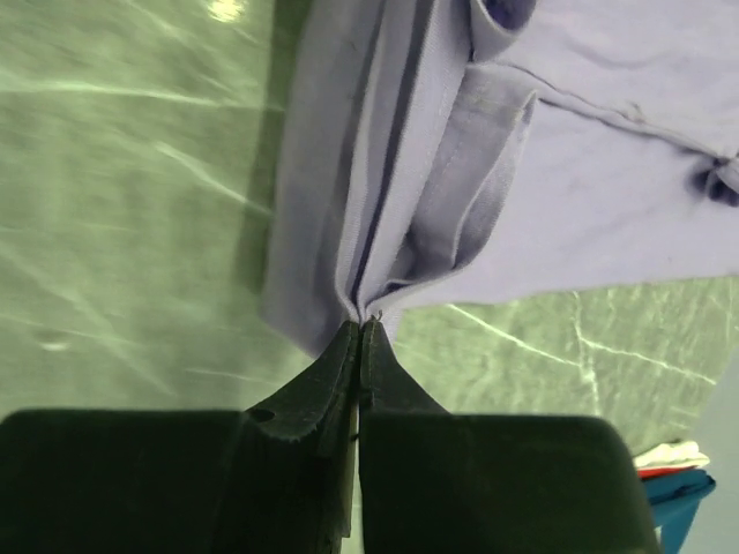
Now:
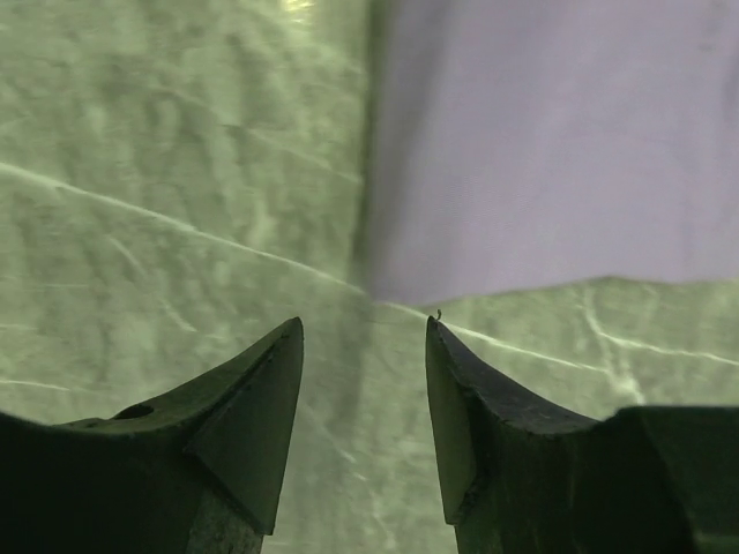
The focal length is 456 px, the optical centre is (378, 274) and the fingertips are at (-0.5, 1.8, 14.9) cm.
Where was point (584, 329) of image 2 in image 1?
[572, 335]
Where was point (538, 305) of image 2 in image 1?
[549, 317]
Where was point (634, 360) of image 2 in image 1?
[596, 358]
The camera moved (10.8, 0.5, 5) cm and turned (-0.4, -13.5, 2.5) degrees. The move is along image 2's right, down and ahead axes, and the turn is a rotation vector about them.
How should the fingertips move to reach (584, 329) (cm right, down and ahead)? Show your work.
Same point in image 1: (572, 335)
Lens distortion: small
Corrected for the turn = (572, 335) rotated by (0.4, 13.5, -2.5) degrees = (719, 328)
Shift in x = 719 − 584 = 135 px
Pixels from centre = 719 − 378 = 341 px
Depth = (focal length × move right − pixels from centre × move ahead) ÷ shift = (456 × 10.8 − 341 × 5) ÷ 135 = (4924.8 − 1705) ÷ 135 = 3219.8 ÷ 135 = 23.9 cm
Right of the camera = (x − centre x) × depth ÷ focal length = (584 − 378) × 23.9 ÷ 456 = 10.8 cm
Down from the camera = (y − centre y) × depth ÷ focal length = (329 − 274) × 23.9 ÷ 456 = 2.9 cm
From the fingertips = (right, down, depth) − fingertips = (10.8, 2.9, 23.9) − (-0.5, 1.8, 14.9) = (11.3, 1.1, 9.0) cm
Between the fingers? no
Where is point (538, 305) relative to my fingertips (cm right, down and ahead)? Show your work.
Same point in image 1: (549, 317)
Lens distortion: small
Corrected for the turn = (549, 317) rotated by (0.4, 13.5, -2.5) degrees = (688, 308)
Shift in x = 688 − 538 = 150 px
Pixels from centre = 688 − 378 = 310 px
Depth = (focal length × move right − pixels from centre × move ahead) ÷ shift = (456 × 10.8 − 310 × 5) ÷ 150 = (4924.8 − 1550) ÷ 150 = 3374.8 ÷ 150 = 22.5 cm
Right of the camera = (x − centre x) × depth ÷ focal length = (538 − 378) × 22.5 ÷ 456 = 7.9 cm
Down from the camera = (y − centre y) × depth ÷ focal length = (305 − 274) × 22.5 ÷ 456 = 1.5 cm
From the fingertips = (right, down, depth) − fingertips = (7.9, 1.5, 22.5) − (-0.5, 1.8, 14.9) = (8.4, -0.3, 7.6) cm
Between the fingers? no
